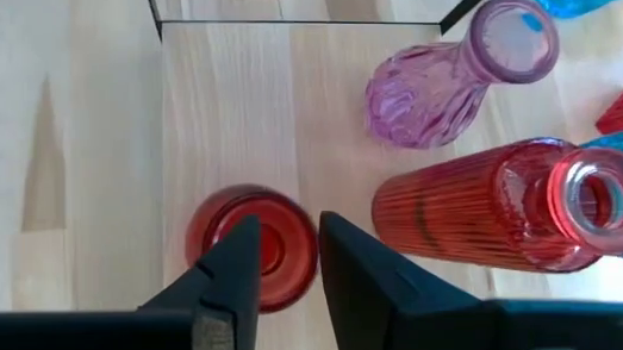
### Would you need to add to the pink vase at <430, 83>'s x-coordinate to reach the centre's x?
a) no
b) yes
a

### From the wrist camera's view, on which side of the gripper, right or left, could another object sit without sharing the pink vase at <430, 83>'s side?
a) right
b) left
b

